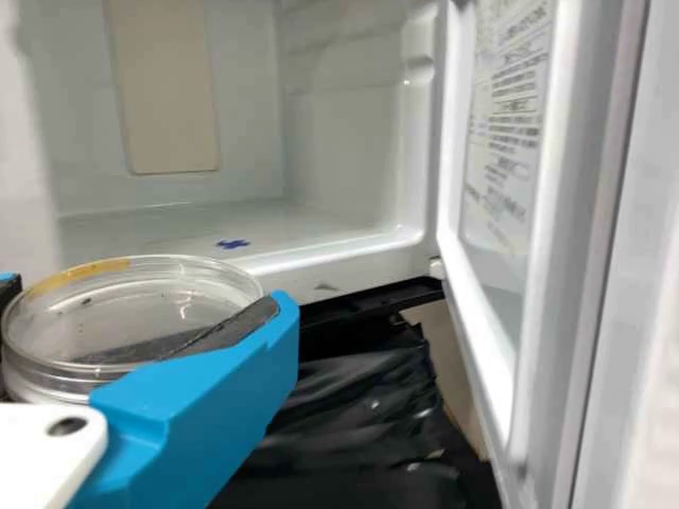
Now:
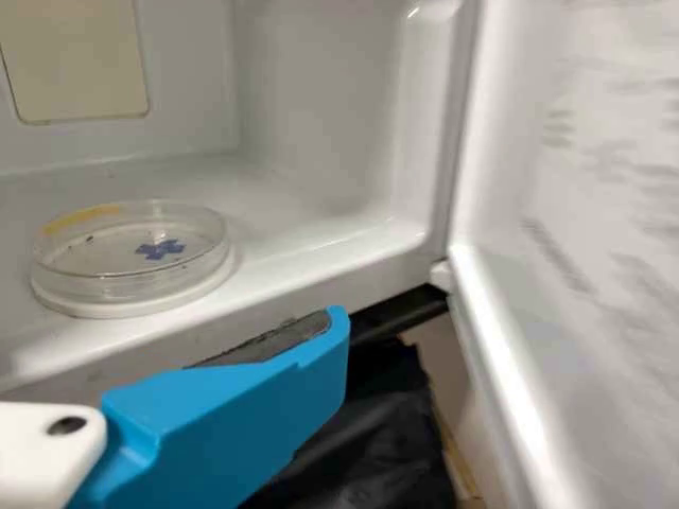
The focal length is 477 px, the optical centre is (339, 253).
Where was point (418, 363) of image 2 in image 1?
[422, 335]
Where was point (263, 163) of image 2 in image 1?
[303, 204]
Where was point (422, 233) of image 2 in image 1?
[421, 233]
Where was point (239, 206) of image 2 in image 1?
[285, 225]
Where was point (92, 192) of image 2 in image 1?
[180, 219]
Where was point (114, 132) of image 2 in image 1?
[194, 182]
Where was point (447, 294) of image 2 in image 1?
[441, 281]
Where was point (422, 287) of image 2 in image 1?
[423, 279]
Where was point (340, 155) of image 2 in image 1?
[360, 187]
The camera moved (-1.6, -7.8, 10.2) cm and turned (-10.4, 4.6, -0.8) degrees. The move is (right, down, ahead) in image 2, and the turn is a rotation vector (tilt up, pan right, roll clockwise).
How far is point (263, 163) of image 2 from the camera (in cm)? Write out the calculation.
Match in image 1: (303, 204)
Lens distortion: small
Without the rotation = (303, 204) rotated by (10.4, -4.6, 0.8) degrees = (263, 112)
Disparity in y = 112 - 163 = -51 px
Pixels from centre = 112 - 253 = -141 px
Depth = (focal length * move down - pixels from centre * move ahead) / disparity = (477 * (-7.8) - (-141) * 10.2) / (-51) = (-3720.6 - (-1438.2)) / (-51) = -2282.4 / (-51) = 44.8 cm
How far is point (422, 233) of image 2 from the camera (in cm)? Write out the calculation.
Match in image 1: (421, 233)
Lens distortion: small
Without the rotation = (421, 233) rotated by (10.4, -4.6, 0.8) degrees = (384, 146)
Disparity in y = 146 - 233 = -87 px
Pixels from centre = 146 - 253 = -107 px
Depth = (focal length * move down - pixels from centre * move ahead) / disparity = (477 * (-7.8) - (-107) * 10.2) / (-87) = (-3720.6 - (-1091.4)) / (-87) = -2629.2 / (-87) = 30.2 cm
